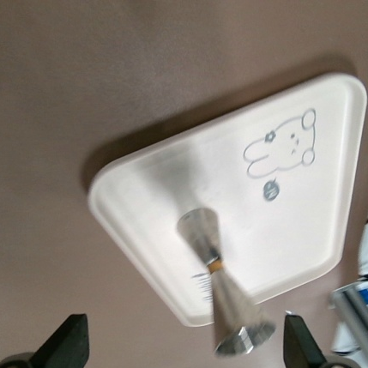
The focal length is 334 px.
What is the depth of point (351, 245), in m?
0.45
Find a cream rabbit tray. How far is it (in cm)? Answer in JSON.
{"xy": [316, 223], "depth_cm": 37.7}
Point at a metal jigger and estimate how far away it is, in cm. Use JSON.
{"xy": [217, 284], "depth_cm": 25.8}
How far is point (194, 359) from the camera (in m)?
0.58
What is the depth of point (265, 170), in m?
0.29
